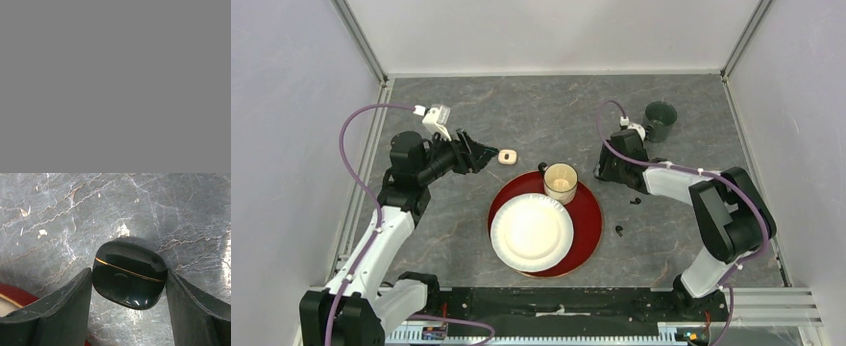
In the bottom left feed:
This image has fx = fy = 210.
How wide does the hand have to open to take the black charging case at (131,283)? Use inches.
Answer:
Edge to edge, the black charging case at (131,283) spans 2.0 in.
